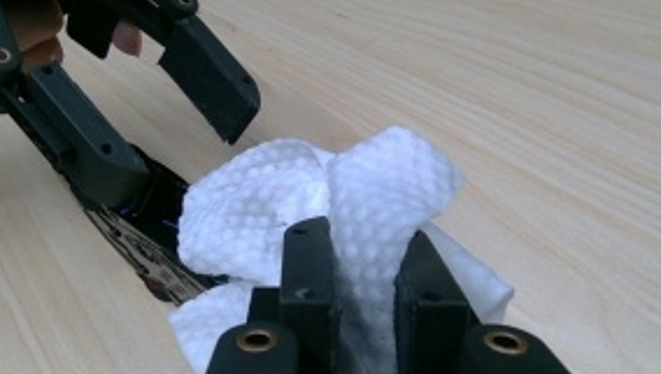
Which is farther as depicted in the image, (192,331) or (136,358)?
(136,358)

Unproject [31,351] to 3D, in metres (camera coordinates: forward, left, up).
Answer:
(0.192, 0.121, -0.067)

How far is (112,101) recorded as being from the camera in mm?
328

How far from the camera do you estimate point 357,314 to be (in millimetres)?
88

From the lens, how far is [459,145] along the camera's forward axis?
248 mm

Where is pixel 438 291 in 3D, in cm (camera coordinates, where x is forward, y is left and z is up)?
(7.6, -1.6, -1.6)

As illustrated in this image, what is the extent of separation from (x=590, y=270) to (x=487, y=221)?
0.136ft

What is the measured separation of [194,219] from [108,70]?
1.011 feet

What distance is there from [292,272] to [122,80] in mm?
314

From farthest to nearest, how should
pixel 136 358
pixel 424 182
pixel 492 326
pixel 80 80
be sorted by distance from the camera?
pixel 80 80 → pixel 136 358 → pixel 424 182 → pixel 492 326

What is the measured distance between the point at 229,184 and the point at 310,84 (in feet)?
0.701

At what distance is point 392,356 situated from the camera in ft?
0.281

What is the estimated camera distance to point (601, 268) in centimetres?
18.9

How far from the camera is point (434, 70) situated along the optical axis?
29.9 cm

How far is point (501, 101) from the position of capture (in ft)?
0.884

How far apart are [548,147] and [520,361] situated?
0.638ft

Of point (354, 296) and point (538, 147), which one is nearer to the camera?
point (354, 296)

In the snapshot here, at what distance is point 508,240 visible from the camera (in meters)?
0.203

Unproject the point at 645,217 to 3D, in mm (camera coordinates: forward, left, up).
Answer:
(203, -122, -12)

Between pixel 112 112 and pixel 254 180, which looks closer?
pixel 254 180

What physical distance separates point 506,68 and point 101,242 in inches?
9.12

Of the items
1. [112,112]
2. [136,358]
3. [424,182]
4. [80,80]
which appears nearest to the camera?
[424,182]

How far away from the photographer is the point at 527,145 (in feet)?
0.796
